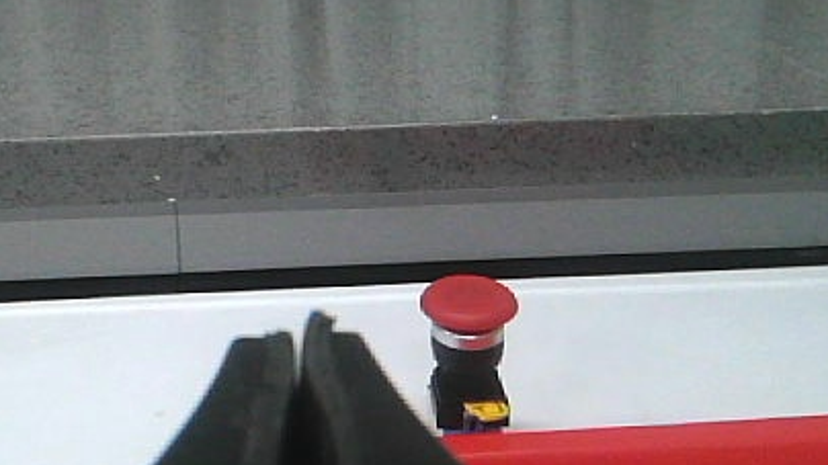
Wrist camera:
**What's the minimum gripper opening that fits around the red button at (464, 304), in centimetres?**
about 3.8 centimetres

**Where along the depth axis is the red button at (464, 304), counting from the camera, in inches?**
about 15.7 inches

